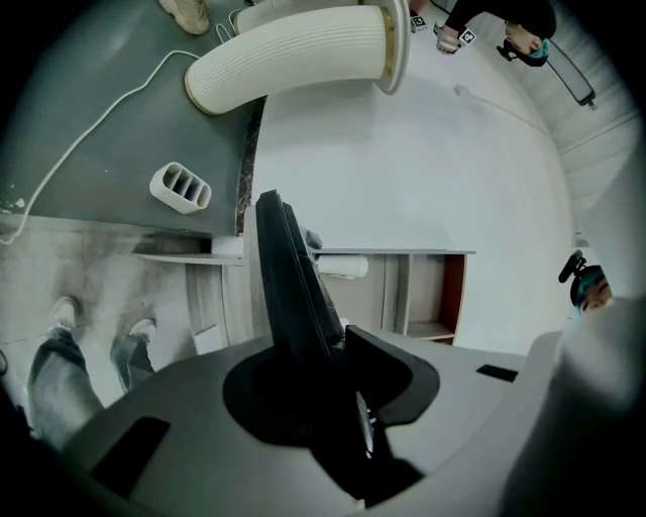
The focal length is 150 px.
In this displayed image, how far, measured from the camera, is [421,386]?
0.135ft

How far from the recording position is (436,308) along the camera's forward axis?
42.9 cm

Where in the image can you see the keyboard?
(293, 293)

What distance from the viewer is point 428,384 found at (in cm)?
4.1
